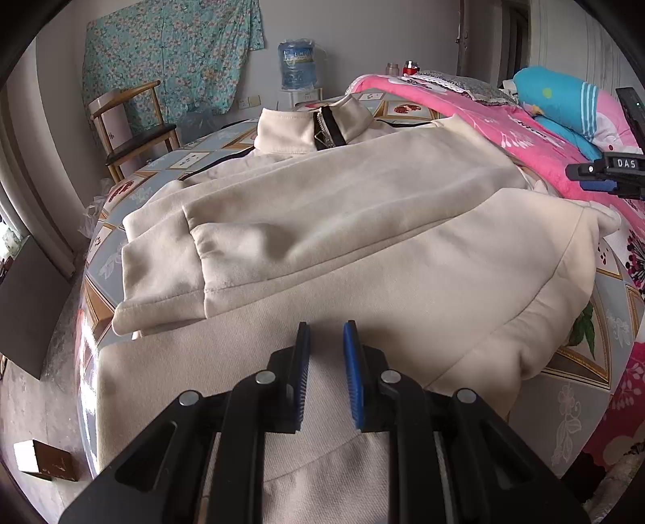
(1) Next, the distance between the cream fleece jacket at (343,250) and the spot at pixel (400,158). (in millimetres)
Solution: 174 mm
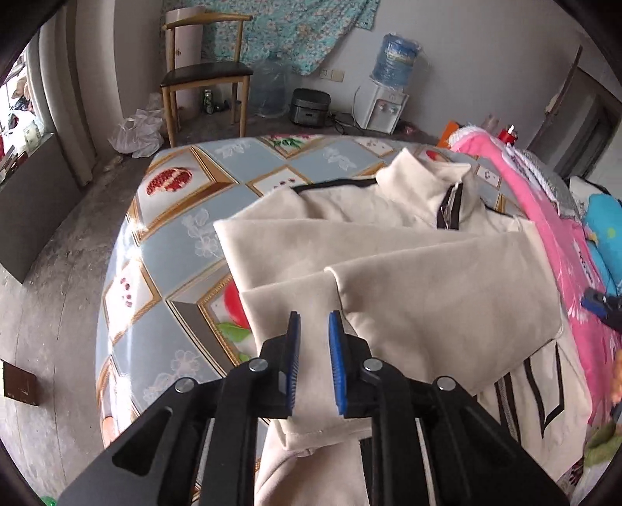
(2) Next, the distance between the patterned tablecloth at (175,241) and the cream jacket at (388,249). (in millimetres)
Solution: 206 mm
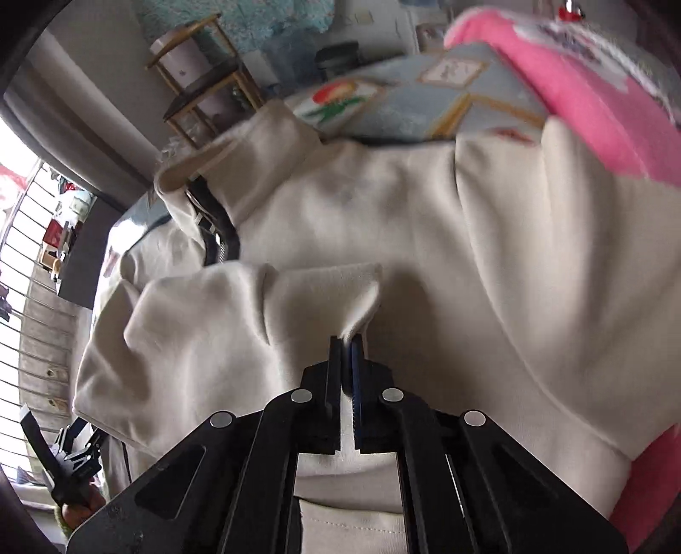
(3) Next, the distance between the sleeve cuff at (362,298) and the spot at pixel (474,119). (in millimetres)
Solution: 201 mm
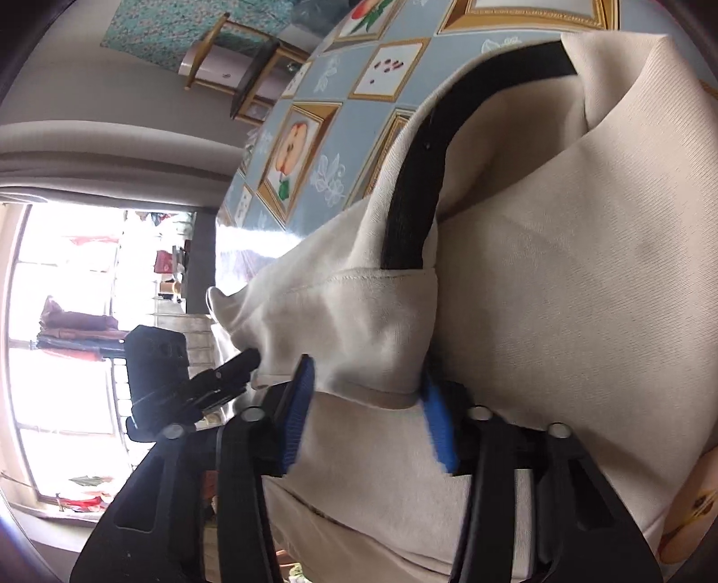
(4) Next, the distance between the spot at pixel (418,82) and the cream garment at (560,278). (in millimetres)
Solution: 152 mm
